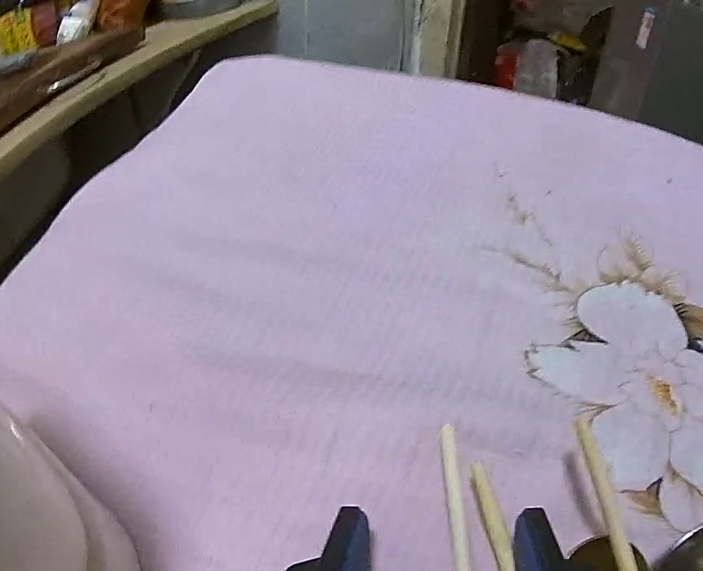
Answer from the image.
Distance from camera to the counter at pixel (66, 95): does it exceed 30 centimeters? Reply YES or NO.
YES

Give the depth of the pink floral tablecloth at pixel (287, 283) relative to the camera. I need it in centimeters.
around 19.6 centimeters

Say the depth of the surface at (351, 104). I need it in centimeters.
around 30.5 centimeters

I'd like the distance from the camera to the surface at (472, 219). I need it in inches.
around 8.9 inches

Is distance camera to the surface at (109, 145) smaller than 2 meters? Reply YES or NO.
YES

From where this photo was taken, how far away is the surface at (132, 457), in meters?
around 0.143 meters

